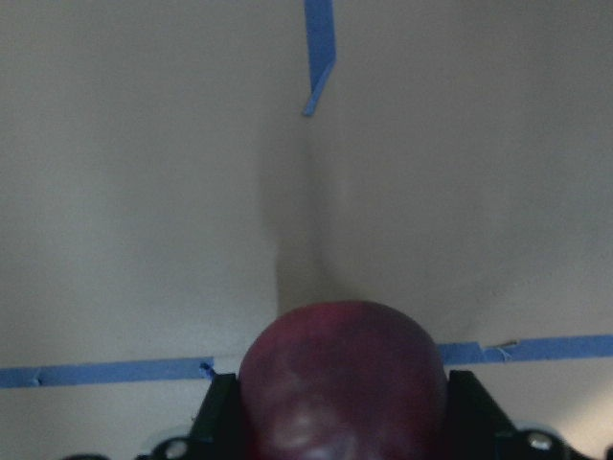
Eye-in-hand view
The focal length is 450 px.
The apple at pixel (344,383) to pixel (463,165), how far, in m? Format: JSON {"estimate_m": 0.090}
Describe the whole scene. A shiny, dark red, rounded object sits at the bottom of the view, with dark gripper parts on either side of it. Behind it is a plain greyish surface marked with strips of blue tape. The lighting is dim, with a brighter patch in the lower right corner.
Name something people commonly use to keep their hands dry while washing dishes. Rubber gloves
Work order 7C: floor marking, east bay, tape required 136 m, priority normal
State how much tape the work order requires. The work order requires 136 m of tape.
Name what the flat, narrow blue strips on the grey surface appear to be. They appear to be strips of blue tape.
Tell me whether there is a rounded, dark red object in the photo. Yes, a rounded, dark red object is at the bottom of the photo.
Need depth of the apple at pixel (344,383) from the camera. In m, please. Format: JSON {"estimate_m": 0.131}
